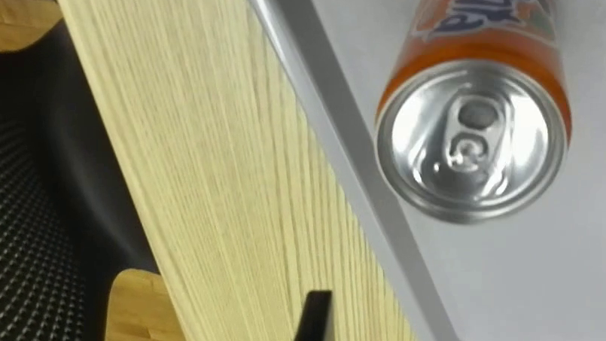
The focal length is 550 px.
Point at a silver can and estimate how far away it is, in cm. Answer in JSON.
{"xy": [472, 132], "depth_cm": 15.3}
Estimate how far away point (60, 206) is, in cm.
66.8
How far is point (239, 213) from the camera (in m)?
0.34
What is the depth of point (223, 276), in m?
0.38
